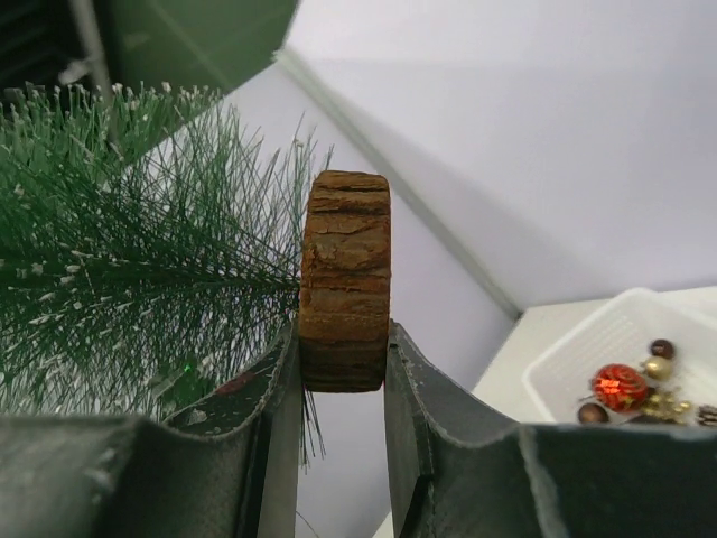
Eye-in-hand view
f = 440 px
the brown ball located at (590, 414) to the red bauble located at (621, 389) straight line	65 mm
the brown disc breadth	25 mm
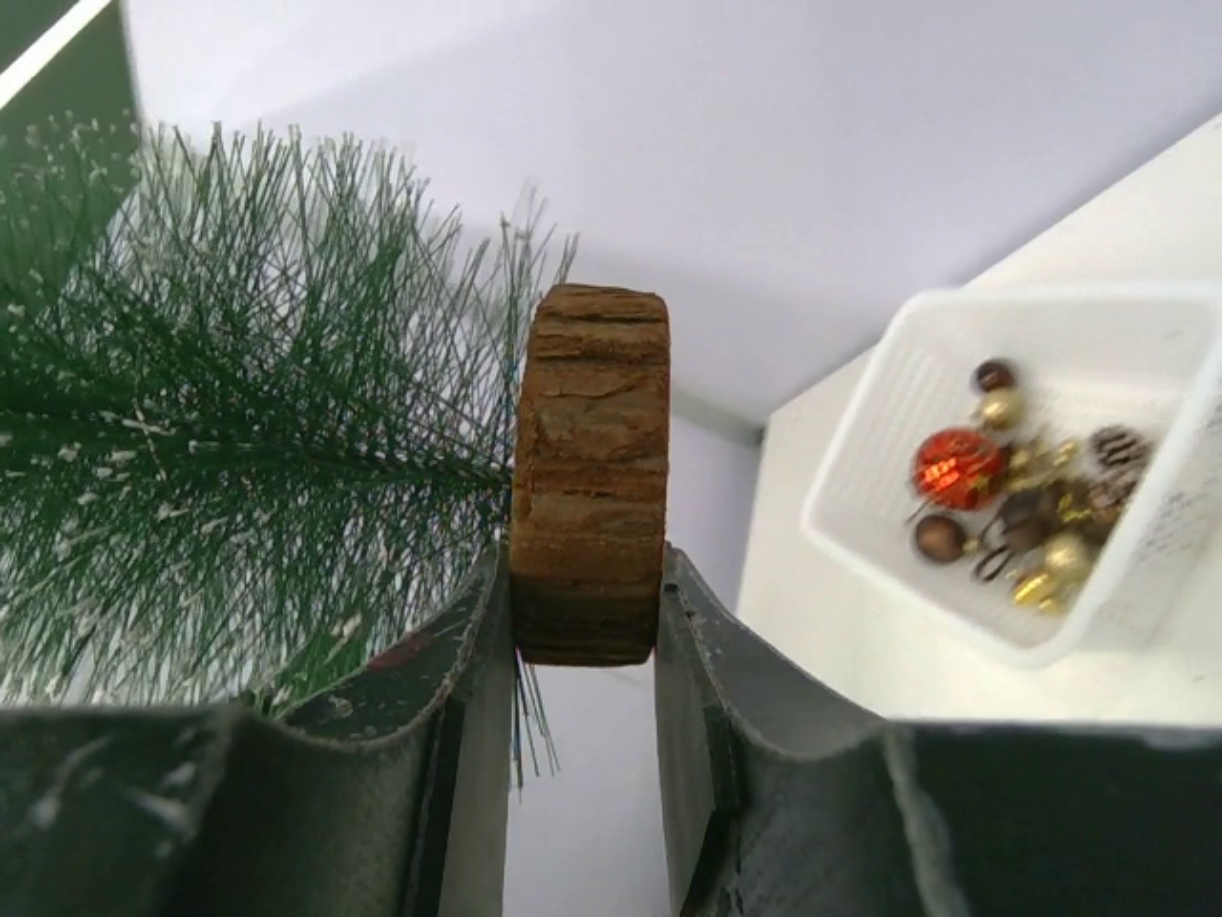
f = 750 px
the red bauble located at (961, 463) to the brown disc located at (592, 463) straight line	591 mm
